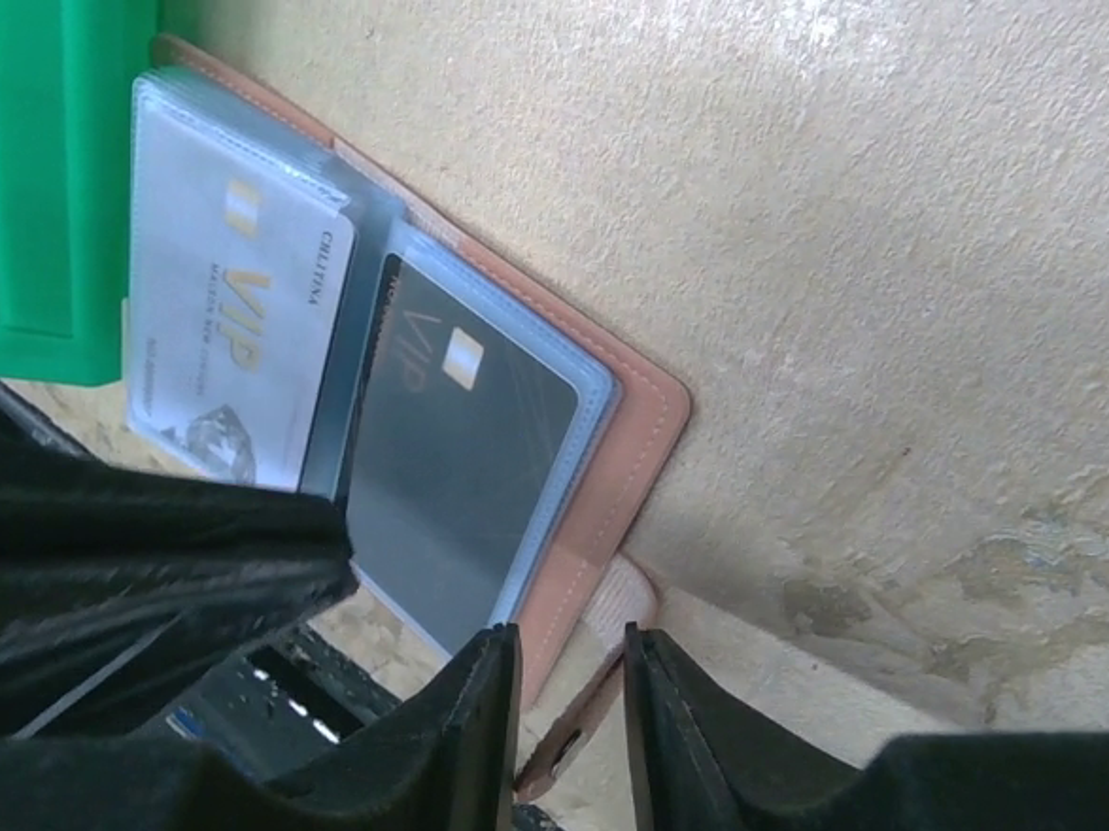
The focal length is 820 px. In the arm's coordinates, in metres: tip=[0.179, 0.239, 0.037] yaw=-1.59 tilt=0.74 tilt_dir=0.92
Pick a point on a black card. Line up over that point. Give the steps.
Black card: at (465, 420)
Going straight down, the gripper lands at: (652, 551)
Offset right in the picture: about -0.038 m
Offset up in the picture: about 0.024 m
Picture right, in the arm's axes = (cos(yaw), sin(yaw)) = (cos(-1.59), sin(-1.59)) = (-0.019, -1.000)
Picture up, in the arm's axes = (-sin(yaw), cos(yaw)) = (1.000, -0.019)
Move = offset right * picture right + offset up * picture up = -0.038 * (-0.019, -1.000) + 0.024 * (1.000, -0.019) = (0.025, 0.038) m
New position = tip + move = (0.179, 0.239) + (0.025, 0.038) = (0.204, 0.277) m
Length of the move = sqrt(0.025^2 + 0.038^2) = 0.045 m
Lined up before the move (within 0.02 m)? 0.045 >= 0.02, so no
